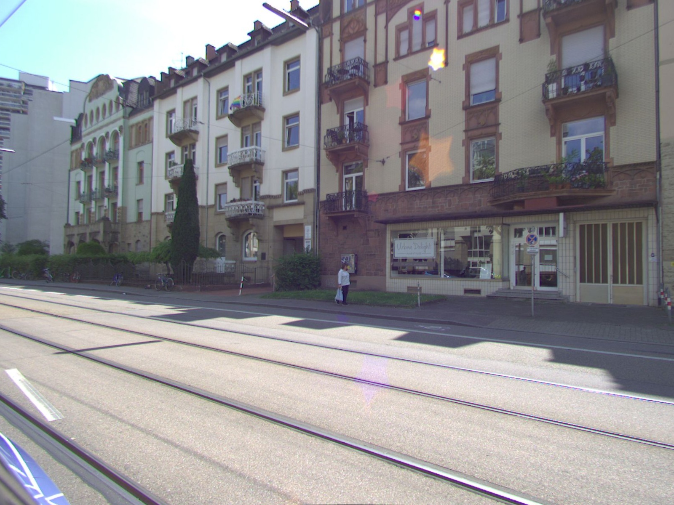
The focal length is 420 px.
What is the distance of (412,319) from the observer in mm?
12846

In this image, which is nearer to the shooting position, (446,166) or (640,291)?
(640,291)

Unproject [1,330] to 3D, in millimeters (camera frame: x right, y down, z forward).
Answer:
(-7189, 1637, 9320)

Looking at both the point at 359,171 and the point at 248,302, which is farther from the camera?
the point at 359,171

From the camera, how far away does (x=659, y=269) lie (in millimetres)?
14313

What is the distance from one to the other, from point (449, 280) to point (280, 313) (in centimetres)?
896

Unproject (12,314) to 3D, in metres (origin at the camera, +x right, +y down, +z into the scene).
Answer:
(-9.38, 1.75, 12.55)

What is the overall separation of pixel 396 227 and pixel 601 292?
950 centimetres

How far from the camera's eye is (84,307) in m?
15.1

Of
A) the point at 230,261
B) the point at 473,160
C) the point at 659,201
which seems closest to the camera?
the point at 659,201

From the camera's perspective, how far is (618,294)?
15336mm

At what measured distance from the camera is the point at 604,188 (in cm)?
1573

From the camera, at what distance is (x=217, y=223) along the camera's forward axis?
104 feet

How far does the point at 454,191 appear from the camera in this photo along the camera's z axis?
19.4 metres

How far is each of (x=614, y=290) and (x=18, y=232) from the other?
83.0 metres

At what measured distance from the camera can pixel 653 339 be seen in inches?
371

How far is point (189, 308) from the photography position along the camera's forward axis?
15.6m

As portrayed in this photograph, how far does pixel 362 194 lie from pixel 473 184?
6.27m

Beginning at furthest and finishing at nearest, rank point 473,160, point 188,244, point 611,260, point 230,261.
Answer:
point 230,261 → point 188,244 → point 473,160 → point 611,260

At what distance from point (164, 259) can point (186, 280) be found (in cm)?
405

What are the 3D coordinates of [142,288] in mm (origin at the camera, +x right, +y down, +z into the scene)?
(-11635, 2115, 25694)

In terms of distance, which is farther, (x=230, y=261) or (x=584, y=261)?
(x=230, y=261)

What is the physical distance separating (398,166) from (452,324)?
11365 millimetres
